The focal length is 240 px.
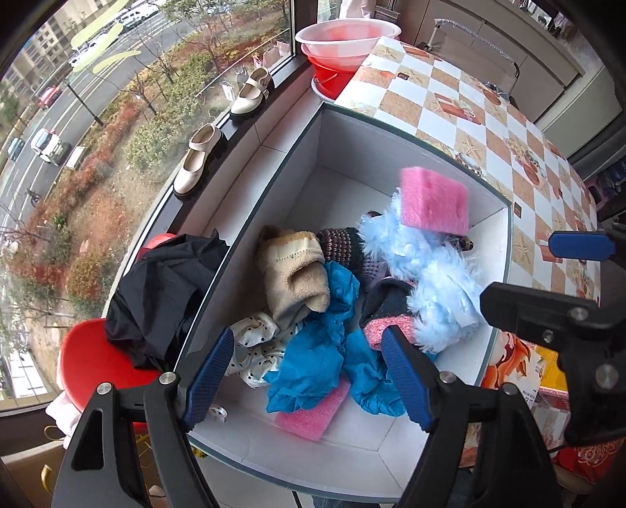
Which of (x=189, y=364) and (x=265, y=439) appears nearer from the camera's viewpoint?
(x=189, y=364)

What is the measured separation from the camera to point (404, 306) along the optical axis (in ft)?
0.549

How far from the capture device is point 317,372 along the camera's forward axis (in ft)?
0.462

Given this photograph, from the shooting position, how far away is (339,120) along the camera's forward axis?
0.597 feet

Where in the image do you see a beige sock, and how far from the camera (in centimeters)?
[297, 270], 16.4 centimeters

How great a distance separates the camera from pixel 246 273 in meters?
0.185

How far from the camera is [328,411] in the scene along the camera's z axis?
181 mm

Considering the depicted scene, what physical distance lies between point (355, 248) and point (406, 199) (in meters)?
0.061

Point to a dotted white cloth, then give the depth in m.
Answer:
(254, 343), 0.169 m

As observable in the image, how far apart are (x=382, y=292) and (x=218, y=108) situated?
205.3 cm

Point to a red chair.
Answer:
[97,359]

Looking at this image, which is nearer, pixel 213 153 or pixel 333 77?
pixel 213 153

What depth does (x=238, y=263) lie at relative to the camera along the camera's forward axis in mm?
159

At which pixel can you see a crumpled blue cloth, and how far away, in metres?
(324, 351), 0.162 metres

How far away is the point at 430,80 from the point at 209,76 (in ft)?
8.015

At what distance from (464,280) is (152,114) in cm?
252.2

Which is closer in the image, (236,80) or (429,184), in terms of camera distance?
(429,184)

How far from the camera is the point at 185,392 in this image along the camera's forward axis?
62 millimetres

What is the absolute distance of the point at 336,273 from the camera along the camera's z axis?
18.2 centimetres

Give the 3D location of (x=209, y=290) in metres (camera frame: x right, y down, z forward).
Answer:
(-0.059, 0.015, 0.136)

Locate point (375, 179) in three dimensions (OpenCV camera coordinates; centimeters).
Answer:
(7.4, -9.5, 24.1)
